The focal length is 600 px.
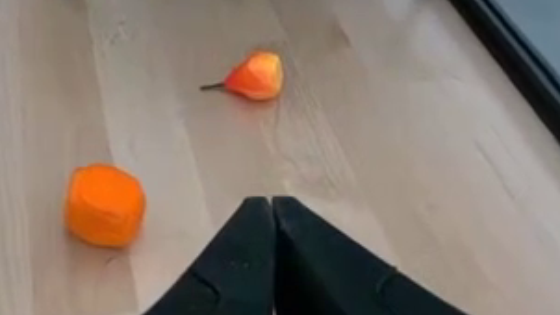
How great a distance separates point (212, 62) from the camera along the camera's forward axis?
1.322 feet

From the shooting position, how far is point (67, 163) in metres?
0.323

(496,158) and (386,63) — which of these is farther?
(386,63)

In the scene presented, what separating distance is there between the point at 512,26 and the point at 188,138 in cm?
28.0

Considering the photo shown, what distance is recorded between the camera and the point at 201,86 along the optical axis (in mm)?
386

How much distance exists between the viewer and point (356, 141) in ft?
1.276

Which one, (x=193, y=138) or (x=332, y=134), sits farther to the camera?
(x=332, y=134)

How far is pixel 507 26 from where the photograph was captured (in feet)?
1.577

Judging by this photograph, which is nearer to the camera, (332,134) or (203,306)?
(203,306)

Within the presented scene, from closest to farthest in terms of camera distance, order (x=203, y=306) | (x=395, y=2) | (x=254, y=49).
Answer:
(x=203, y=306) → (x=254, y=49) → (x=395, y=2)

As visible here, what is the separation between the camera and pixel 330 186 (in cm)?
36.1

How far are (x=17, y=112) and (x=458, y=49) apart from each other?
0.330m

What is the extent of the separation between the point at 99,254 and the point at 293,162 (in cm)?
12.9

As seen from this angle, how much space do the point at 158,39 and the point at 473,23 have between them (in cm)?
25.8

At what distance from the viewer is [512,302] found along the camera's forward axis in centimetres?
34.0

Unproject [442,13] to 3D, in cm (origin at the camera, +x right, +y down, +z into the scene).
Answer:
(13.2, -12.0, 50.6)

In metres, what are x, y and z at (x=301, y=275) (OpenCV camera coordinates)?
(0.002, 0.015, 0.081)

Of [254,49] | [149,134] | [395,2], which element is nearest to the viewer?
[149,134]

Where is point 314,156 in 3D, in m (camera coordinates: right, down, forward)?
(0.019, -0.001, 0.372)

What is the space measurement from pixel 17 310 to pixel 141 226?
7.3 cm

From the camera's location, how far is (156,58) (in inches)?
15.46

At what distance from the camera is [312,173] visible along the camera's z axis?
363mm
